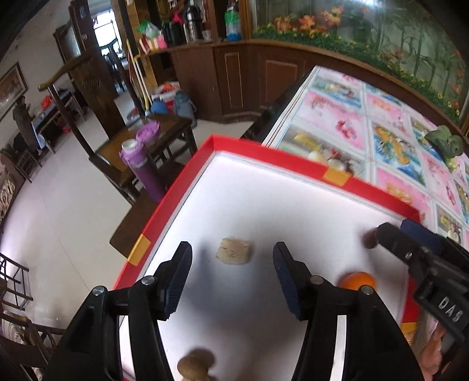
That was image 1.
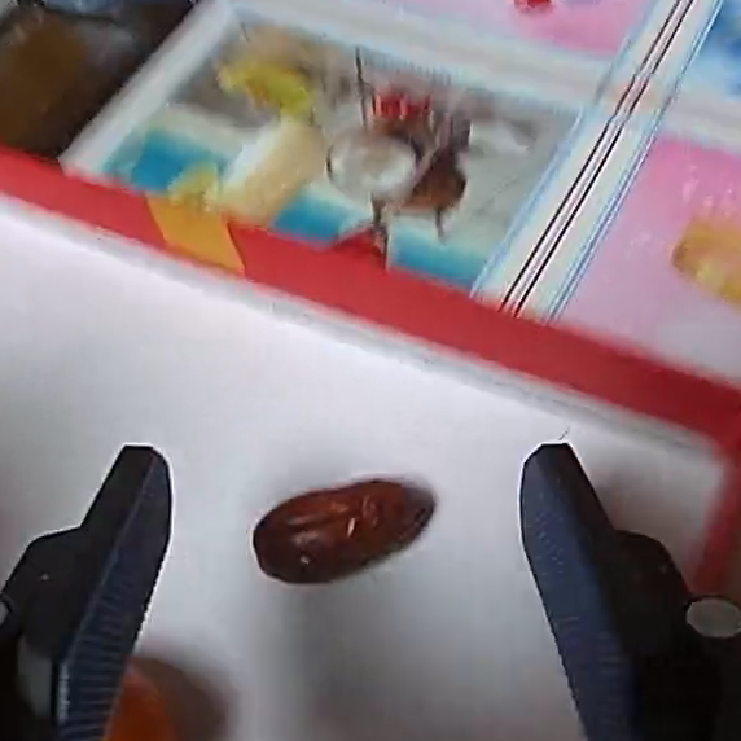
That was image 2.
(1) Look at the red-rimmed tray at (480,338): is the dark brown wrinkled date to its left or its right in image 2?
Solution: Left
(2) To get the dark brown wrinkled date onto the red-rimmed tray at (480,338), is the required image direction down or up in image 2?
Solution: Up
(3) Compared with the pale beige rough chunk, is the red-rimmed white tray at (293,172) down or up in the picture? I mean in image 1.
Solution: Up
